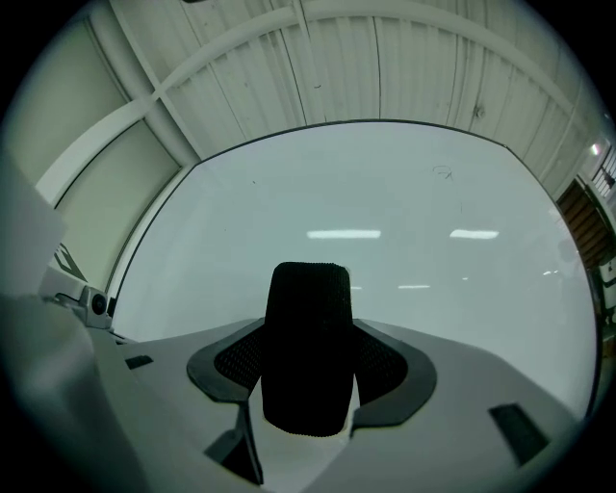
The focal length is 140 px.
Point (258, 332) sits 3.2in from the camera.
